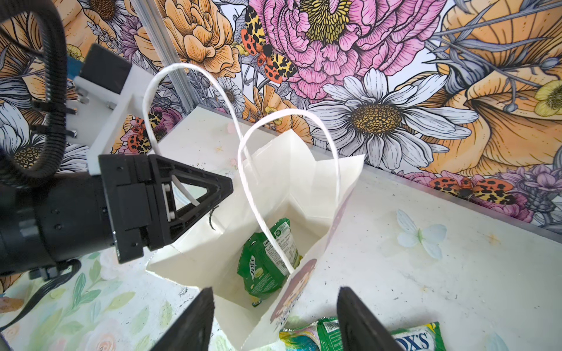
> Work out how far the gripper fingertips are from the green packet @ column 262, row 269. [mm]
approximately 246 mm
